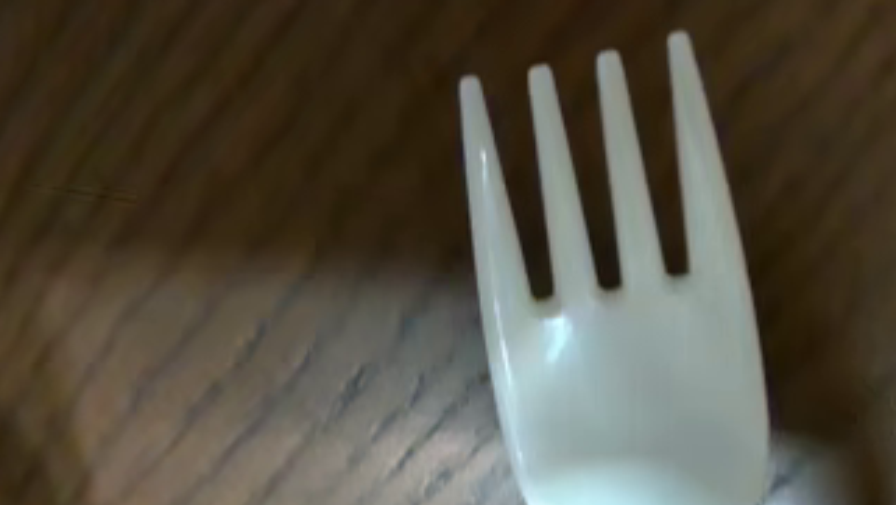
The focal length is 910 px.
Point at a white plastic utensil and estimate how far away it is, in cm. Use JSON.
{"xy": [626, 366], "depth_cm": 8.6}
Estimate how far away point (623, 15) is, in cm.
7.8
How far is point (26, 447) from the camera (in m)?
0.099
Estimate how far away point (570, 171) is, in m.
0.083
